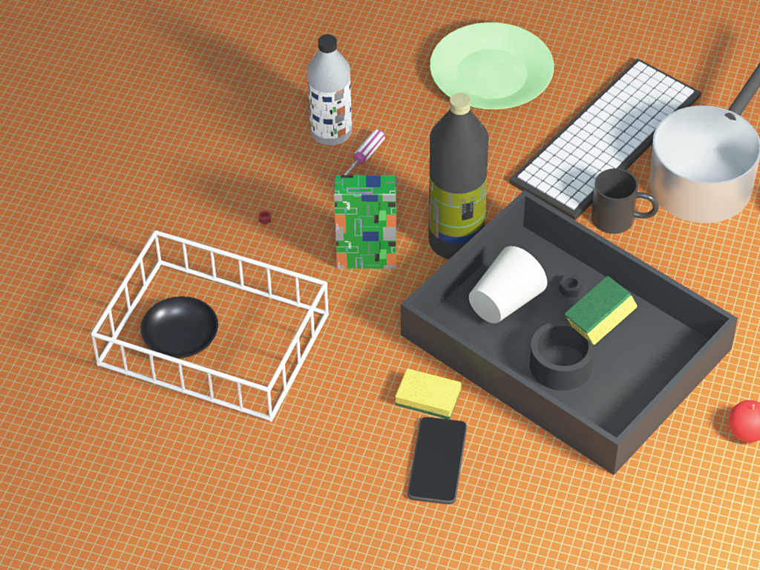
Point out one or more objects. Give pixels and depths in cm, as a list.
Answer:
- screwdriver (367, 148): 335.4 cm
- plate (492, 64): 349.8 cm

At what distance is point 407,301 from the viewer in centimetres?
307.7

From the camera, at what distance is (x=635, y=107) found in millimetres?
3414

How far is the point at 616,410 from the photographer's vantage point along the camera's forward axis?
3.03 m

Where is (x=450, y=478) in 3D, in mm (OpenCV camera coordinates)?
(102, 277, 2954)

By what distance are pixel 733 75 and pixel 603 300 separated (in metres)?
0.64

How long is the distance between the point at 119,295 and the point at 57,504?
340 mm

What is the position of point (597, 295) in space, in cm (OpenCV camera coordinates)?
(32.2, 1.6, 304.5)

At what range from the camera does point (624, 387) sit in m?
3.06

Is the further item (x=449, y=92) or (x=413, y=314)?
(x=449, y=92)

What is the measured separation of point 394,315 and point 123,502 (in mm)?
517

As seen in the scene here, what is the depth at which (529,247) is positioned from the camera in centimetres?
323.7

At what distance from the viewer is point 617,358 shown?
309.6 cm

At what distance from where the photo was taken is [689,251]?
3.23 metres

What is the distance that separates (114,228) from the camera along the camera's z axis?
10.746 ft

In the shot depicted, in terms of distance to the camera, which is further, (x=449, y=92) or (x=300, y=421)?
(x=449, y=92)

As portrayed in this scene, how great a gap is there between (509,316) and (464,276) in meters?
0.10
